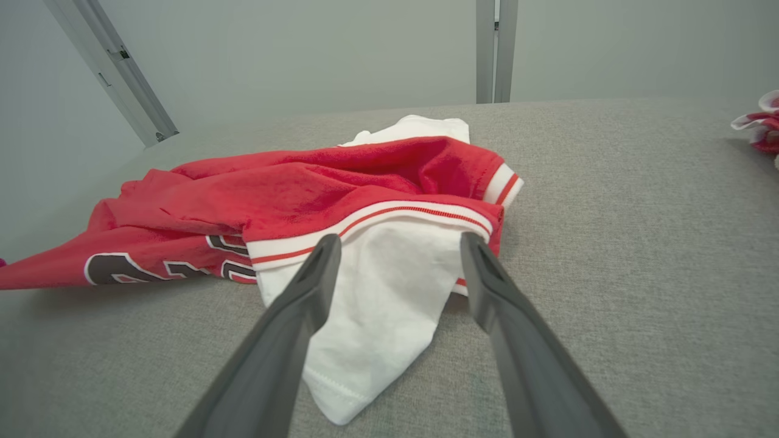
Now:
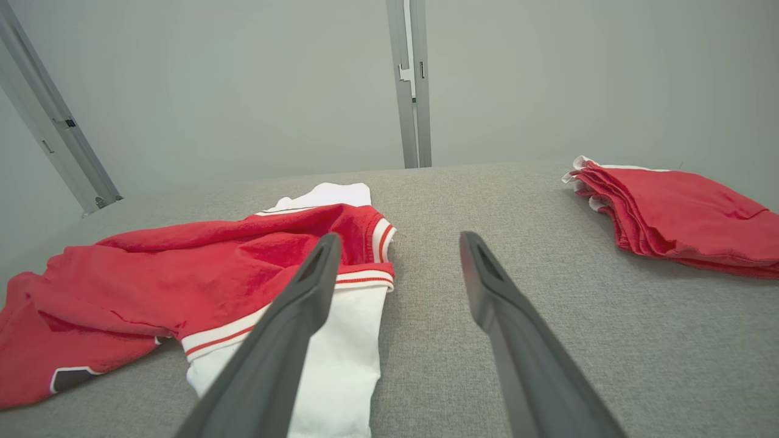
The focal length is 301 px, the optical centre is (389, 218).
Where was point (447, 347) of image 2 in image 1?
[589, 363]
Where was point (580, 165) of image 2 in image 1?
[771, 105]
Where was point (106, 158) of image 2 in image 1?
[161, 91]
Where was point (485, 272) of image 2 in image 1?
on the gripper
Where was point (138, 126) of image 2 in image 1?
[188, 56]
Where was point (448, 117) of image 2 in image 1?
[540, 39]
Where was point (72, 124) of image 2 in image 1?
[126, 56]
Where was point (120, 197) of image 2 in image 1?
[176, 131]
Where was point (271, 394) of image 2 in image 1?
on the gripper
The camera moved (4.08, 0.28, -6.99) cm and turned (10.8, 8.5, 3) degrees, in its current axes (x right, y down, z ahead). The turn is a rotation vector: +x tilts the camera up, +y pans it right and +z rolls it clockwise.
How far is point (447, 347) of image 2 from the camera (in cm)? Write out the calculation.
Same point in image 1: (589, 363)
Lens distortion: small
Corrected for the turn = (589, 363) rotated by (-10.8, -8.5, -3) degrees = (556, 413)
Disparity in x = 556 − 447 = 109 px
Pixels from centre = 556 − 389 = 167 px
Depth = (focal length × move right − pixels from centre × move ahead) ÷ disparity = (301 × 4.08 − 167 × (-6.99)) ÷ 109 = (1228.08 − (-1167.33)) ÷ 109 = 2395.41 ÷ 109 = 22.0 cm
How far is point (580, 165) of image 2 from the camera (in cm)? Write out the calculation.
Same point in image 1: (771, 105)
Lens distortion: too large to triangulate
Depth ≈ 33.8 cm
